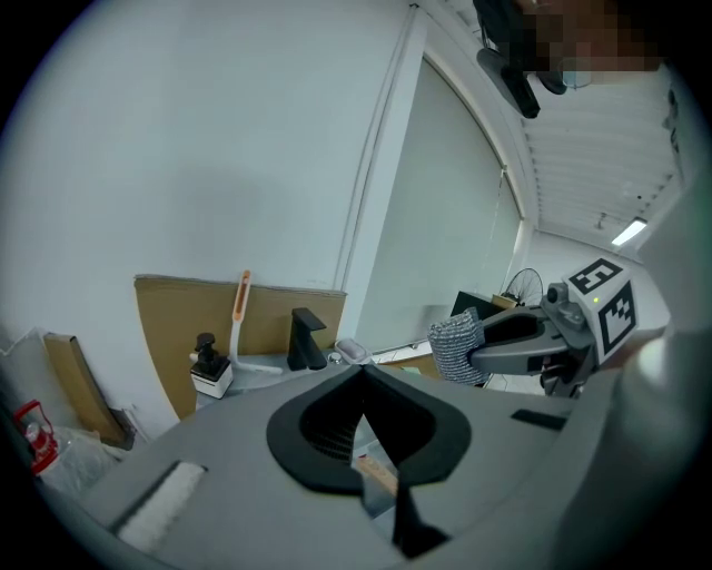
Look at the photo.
How much more distant from the viewpoint is the spot at pixel (462, 239) than the orange-handled brush at (239, 312)?
34.8 inches
Locate the black faucet and estimate the distance from the camera (inches).
(303, 338), 15.4 inches
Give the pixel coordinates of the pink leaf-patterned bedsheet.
no pink leaf-patterned bedsheet in view
